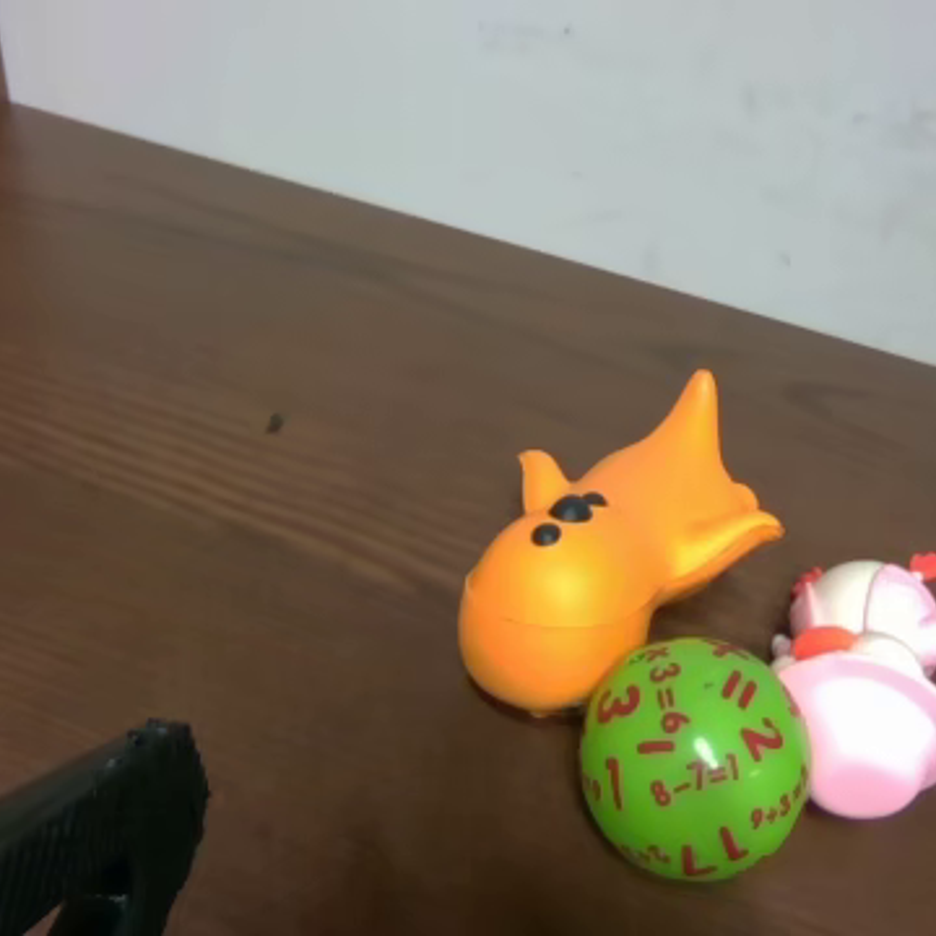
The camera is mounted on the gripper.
If this camera image were flipped horizontally once, which side of the fish would the pink toy be on: left or right?
=> left
If this photo were flipped left to right, which half would the green ball appear in, left or right?
=> left
Scanning the photo from its right edge to its left, does the centre come after or before the pink toy?
=> after
Would rotating the camera to the left push the green ball further from the centre of view?
=> yes
